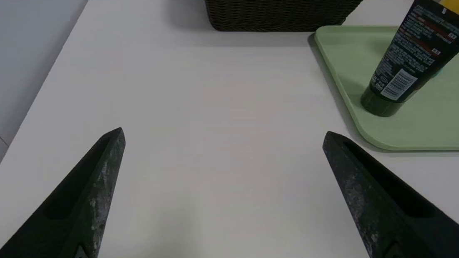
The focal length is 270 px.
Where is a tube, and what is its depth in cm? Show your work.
Location: (407, 61)
Opposite edges: (393, 38), (443, 67)
Apparent size = √((443 − 393)² + (67 − 38)²) = 58 px
Real size ≈ 6.2 cm
Distance = focal length × real size / apparent size = 270 × 6.2 / 58 = 28.9 cm
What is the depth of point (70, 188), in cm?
8.3
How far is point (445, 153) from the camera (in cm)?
31.0
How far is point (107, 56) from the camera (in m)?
0.426
